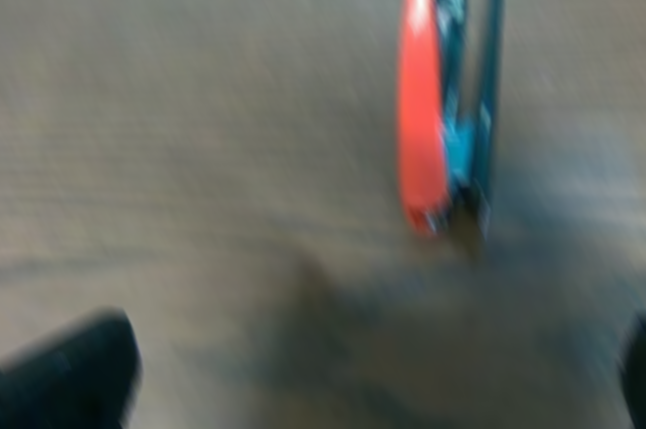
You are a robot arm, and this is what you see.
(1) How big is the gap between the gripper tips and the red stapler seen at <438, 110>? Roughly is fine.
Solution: 4 in
